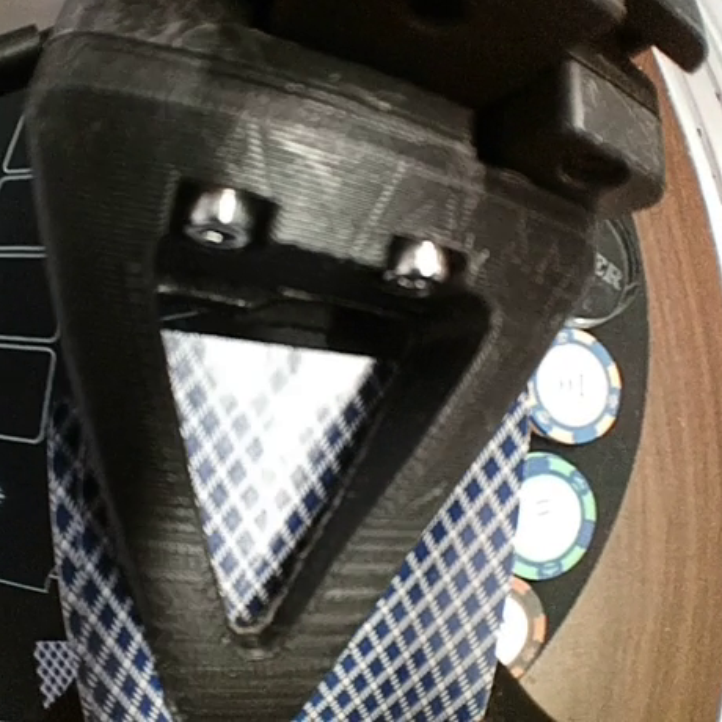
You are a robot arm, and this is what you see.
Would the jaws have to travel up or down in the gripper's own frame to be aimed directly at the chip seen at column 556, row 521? Down.
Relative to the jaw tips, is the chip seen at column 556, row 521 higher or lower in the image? Higher.
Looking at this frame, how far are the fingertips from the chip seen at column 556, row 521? ~10.2 cm.
